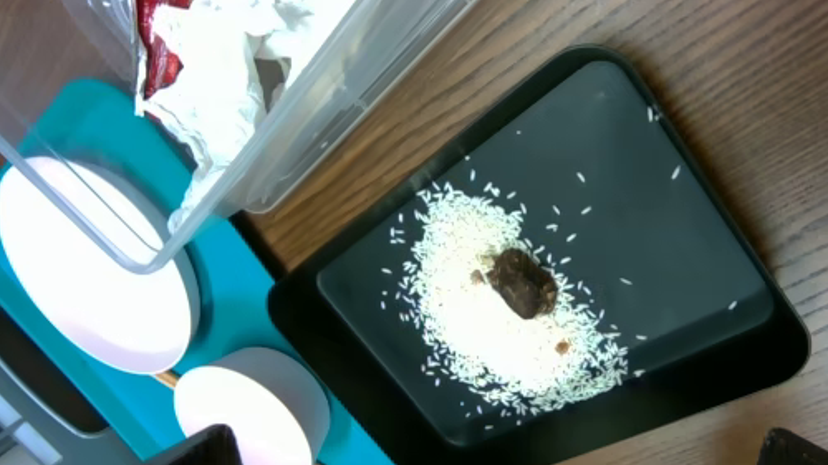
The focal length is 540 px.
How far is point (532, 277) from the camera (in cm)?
31.3
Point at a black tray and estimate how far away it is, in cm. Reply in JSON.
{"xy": [575, 123], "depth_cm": 27.3}
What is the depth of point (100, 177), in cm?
36.7
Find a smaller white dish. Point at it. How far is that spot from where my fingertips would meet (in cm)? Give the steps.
Where the fingertips would meet: at (494, 456), depth ~ 9.5 cm
Smaller white dish: at (252, 393), depth ~ 37.3 cm
Ahead = object depth - fingertip depth = 37.3 - 9.5 = 27.8 cm
Right of the fingertips ~ -16.9 cm
Down from the fingertips ~ 5.8 cm
Total distance = sqrt(ahead**2 + right**2 + down**2) = sqrt(27.8**2 + (-16.9)**2 + 5.8**2) = 33.0 cm
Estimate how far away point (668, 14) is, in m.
0.242
